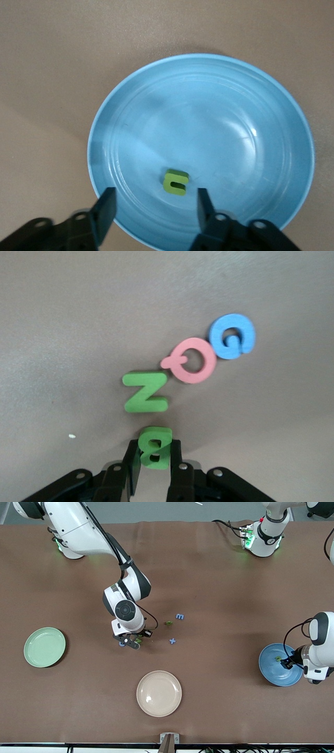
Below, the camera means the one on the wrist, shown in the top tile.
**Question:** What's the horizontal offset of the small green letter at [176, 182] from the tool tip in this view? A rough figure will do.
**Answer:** right: 18mm

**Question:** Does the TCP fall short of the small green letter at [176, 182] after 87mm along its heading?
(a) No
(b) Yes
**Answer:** (a) No

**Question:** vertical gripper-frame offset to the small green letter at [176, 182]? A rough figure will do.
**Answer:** up: 4mm

